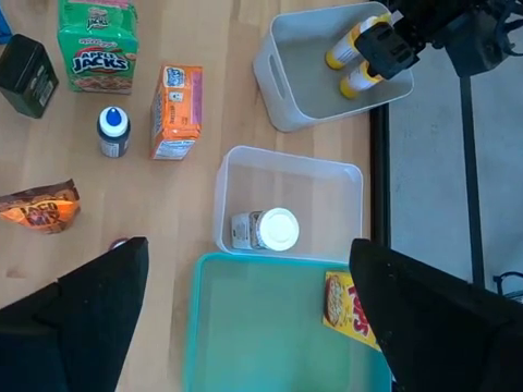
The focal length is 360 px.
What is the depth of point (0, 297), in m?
0.386
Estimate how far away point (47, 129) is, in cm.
42.3
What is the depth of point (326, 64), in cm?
54.4
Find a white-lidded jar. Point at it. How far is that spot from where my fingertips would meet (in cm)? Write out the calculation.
Where the fingertips would meet: at (254, 254), depth ≈ 10.9 cm
White-lidded jar: at (263, 229), depth ≈ 36.6 cm
Ahead = object depth − fingertip depth = 36.6 − 10.9 = 25.7 cm
Right of the fingertips ≈ 3.4 cm
Down from the fingertips ≈ 1.8 cm
Distance = √(ahead² + right² + down²) = √(25.7² + 3.4² + 1.8²) = 26.0 cm
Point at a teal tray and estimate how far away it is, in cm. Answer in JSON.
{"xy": [263, 347], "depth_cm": 45.9}
